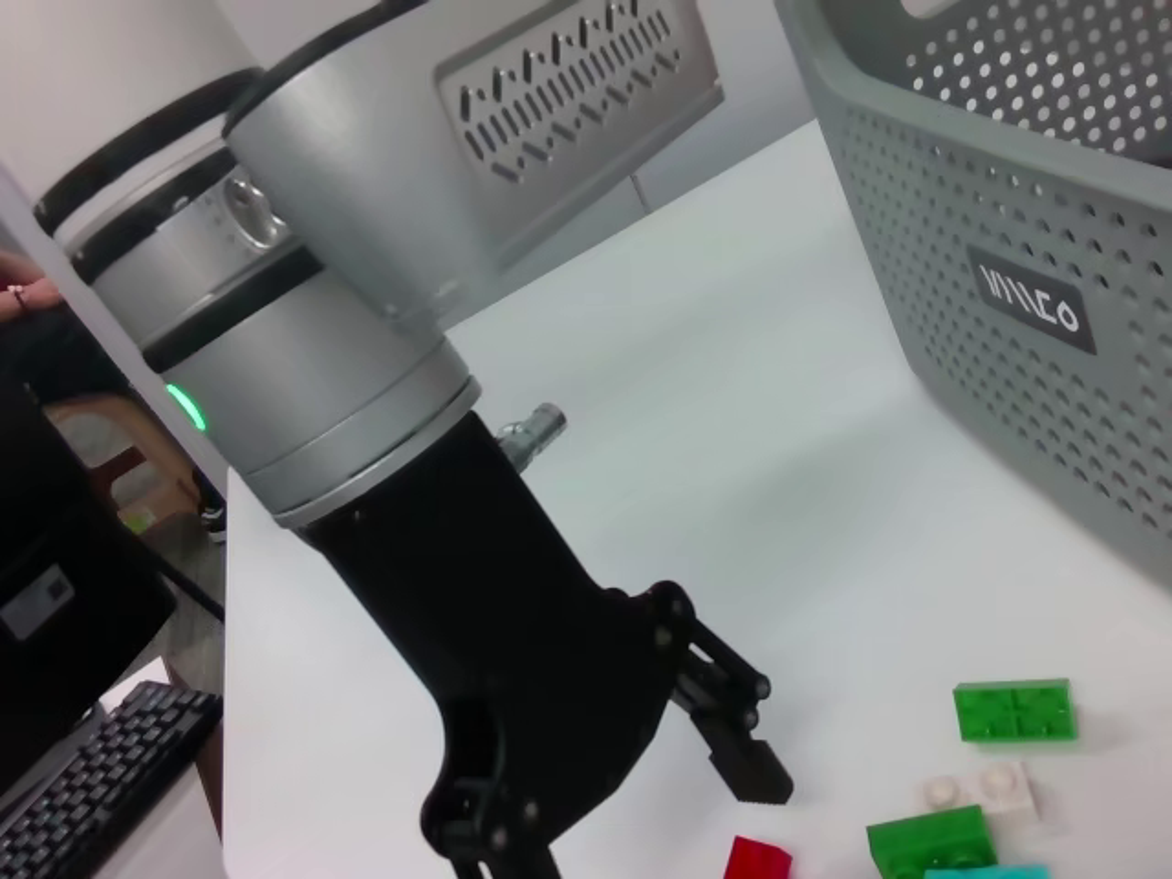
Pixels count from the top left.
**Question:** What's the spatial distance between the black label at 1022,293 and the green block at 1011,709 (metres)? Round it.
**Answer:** 0.12m

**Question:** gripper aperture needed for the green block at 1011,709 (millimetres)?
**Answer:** 17mm

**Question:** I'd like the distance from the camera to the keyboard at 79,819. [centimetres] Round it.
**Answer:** 82cm

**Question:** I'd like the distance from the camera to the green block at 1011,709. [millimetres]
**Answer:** 330mm

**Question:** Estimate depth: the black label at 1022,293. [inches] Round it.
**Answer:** 13in

